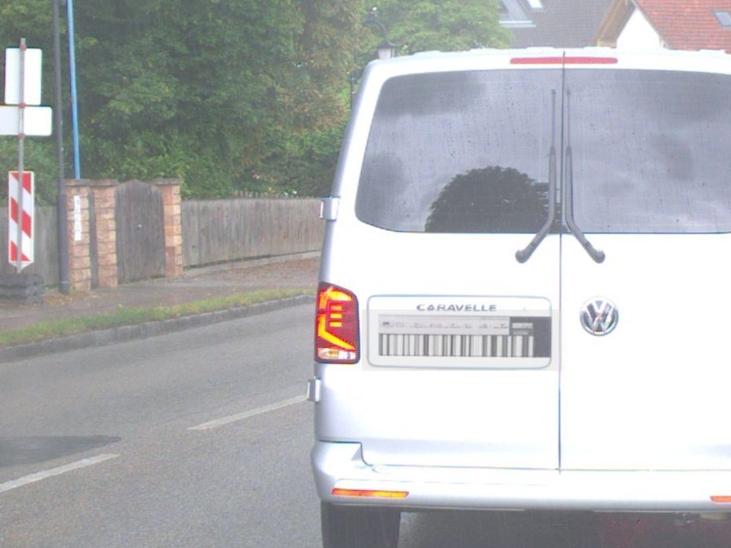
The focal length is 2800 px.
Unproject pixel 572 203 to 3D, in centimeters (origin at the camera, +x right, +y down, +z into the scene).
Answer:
(71, -24, 954)

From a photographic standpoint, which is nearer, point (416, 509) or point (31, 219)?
point (416, 509)

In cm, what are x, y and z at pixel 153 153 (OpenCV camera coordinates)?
(-306, -173, 4044)

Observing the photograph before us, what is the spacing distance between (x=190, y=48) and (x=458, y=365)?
32263 mm

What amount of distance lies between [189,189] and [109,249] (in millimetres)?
5277

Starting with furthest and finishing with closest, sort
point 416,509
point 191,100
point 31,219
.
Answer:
point 191,100
point 31,219
point 416,509

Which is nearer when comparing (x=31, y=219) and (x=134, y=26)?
(x=31, y=219)

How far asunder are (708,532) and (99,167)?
31.5 metres

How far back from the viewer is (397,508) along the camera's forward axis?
378 inches

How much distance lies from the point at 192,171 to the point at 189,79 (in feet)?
5.70

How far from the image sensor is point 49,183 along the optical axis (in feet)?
105

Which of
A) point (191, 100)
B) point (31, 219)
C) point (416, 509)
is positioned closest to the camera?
point (416, 509)

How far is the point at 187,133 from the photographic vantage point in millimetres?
41357

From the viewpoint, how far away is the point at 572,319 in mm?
9531

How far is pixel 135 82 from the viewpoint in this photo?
3943 cm

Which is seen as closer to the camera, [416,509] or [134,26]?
[416,509]

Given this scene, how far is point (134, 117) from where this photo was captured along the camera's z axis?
39.2 m

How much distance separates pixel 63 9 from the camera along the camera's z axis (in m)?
38.4

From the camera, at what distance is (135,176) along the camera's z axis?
40.0m

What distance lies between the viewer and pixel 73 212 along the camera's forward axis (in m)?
34.3

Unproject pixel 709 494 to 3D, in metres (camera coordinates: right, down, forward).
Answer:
(1.16, 0.74, 9.42)

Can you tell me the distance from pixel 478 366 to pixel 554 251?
0.47 metres

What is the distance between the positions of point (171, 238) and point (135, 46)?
111 inches
